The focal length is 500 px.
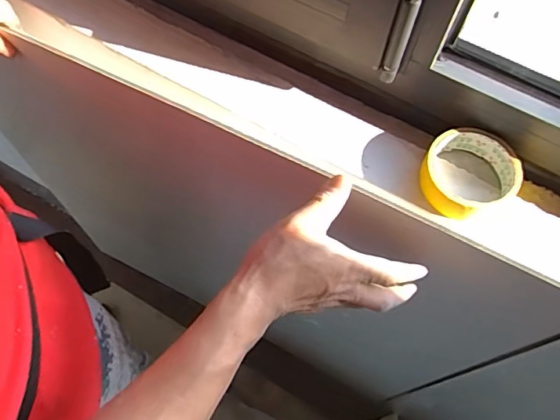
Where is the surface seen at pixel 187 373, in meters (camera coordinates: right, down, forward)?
(-0.069, 0.122, 0.373)

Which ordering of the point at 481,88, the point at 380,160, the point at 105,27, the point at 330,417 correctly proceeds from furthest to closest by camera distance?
the point at 330,417 > the point at 105,27 > the point at 380,160 > the point at 481,88

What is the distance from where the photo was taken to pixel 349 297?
17.66 inches

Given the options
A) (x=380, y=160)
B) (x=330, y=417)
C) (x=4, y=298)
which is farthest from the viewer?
(x=330, y=417)

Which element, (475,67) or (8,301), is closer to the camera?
(8,301)

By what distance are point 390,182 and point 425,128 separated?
79 mm

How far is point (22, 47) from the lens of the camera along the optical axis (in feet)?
1.81

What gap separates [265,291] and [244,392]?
97.0cm

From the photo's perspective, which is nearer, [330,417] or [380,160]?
[380,160]

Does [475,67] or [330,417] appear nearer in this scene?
[475,67]

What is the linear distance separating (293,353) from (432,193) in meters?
0.93

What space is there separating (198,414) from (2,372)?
0.14m

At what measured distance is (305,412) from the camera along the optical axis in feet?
4.25

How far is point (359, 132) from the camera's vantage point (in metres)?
0.52

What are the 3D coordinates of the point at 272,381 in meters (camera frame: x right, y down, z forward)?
(-0.020, 0.453, 1.316)

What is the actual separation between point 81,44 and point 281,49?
22.9cm

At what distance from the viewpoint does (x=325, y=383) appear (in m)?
1.32

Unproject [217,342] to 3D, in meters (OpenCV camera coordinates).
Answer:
(-0.048, 0.102, 0.383)

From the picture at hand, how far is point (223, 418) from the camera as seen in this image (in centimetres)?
100.8

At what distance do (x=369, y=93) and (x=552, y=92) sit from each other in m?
0.17

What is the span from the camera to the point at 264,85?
21.10 inches

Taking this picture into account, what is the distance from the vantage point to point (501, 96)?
0.45 metres

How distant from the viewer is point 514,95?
453 mm
